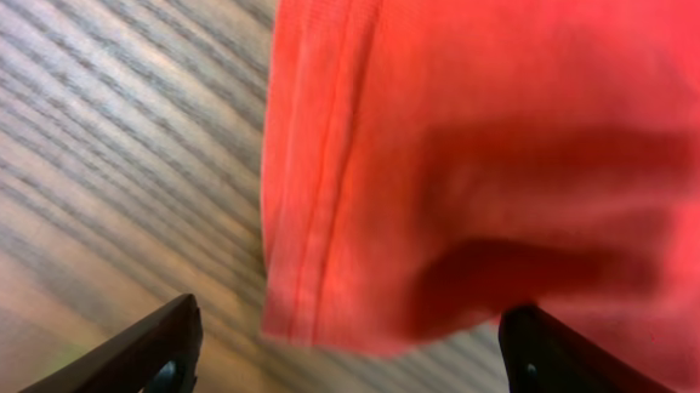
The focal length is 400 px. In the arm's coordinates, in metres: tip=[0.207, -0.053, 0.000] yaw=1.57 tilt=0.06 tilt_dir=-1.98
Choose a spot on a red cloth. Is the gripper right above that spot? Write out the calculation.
Red cloth: at (502, 157)
Where the gripper would land: (352, 281)
Offset right in the image ≈ 0.034 m
Offset up in the image ≈ 0.037 m
Image right, in the arm's axes = (cos(yaw), sin(yaw)) = (cos(1.57), sin(1.57)) = (0.001, 1.000)
Image up, in the arm's axes = (-sin(yaw), cos(yaw)) = (-1.000, 0.001)
Move = offset right × image right + offset up × image up = 0.034 × (0.001, 1.000) + 0.037 × (-1.000, 0.001) = (-0.037, 0.034) m
Goal = tip + move = (0.207, -0.053) + (-0.037, 0.034) = (0.170, -0.019) m
Distance to move = √((-0.037)² + 0.034²) = 0.050 m
Lined up (within 0.02 m)? 0.050 ≥ 0.02, so no
